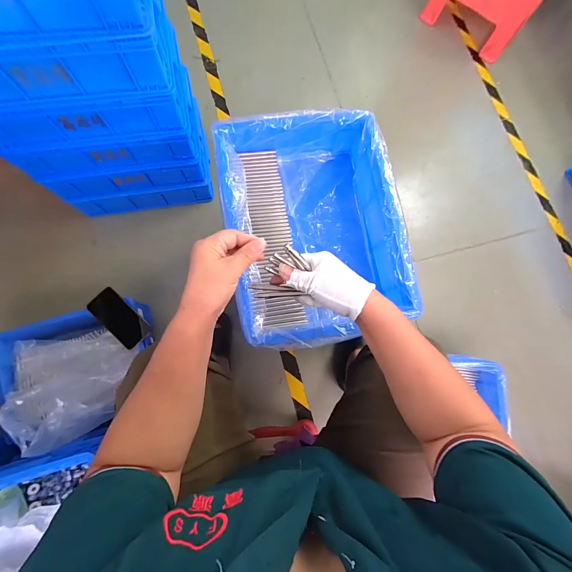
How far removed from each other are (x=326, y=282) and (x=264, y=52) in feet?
3.731

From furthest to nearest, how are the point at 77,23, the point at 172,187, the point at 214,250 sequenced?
the point at 172,187
the point at 77,23
the point at 214,250

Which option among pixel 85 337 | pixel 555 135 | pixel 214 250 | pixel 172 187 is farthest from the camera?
pixel 555 135

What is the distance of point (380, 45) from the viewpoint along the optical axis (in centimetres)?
103.4

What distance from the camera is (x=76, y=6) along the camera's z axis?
1.263ft

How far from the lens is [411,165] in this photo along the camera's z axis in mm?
993

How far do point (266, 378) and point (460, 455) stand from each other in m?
0.599

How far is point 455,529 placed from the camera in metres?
0.224

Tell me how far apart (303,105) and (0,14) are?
0.870 meters

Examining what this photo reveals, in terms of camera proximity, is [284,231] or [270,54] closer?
[284,231]

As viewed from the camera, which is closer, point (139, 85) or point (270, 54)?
point (139, 85)

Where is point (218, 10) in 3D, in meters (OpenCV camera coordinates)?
(-0.258, -1.048, 1.068)

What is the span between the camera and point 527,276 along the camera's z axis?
3.002 feet

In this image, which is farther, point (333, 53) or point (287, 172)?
point (333, 53)

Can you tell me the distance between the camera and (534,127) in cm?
104.1

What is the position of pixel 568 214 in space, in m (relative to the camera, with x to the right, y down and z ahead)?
(1.031, -0.259, 1.024)

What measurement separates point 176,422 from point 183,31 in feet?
4.219

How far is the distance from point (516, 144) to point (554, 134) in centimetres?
14.4

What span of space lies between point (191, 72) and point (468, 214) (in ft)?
3.603

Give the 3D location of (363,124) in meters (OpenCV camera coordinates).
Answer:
(0.148, -0.308, 0.537)

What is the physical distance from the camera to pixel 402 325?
33.6 cm

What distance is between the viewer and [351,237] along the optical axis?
1.943 feet

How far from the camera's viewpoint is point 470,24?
1.064 m
